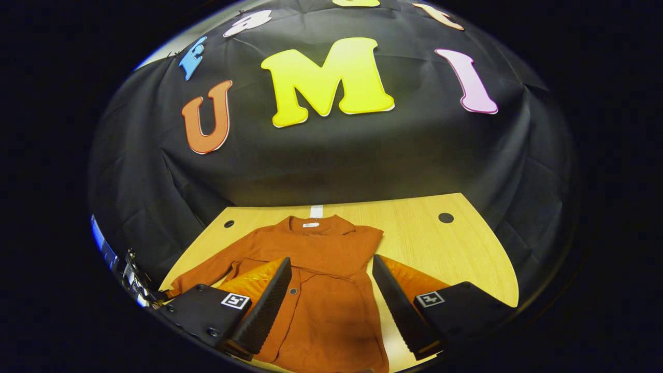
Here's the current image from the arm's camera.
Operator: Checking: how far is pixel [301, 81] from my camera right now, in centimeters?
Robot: 37.6 cm
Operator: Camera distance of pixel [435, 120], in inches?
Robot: 15.1 in
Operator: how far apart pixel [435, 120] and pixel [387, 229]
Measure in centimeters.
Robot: 41.2 cm
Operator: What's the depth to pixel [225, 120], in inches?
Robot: 18.1 in
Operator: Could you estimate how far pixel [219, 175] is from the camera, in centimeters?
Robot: 58.9 cm
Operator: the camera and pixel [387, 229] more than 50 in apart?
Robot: no
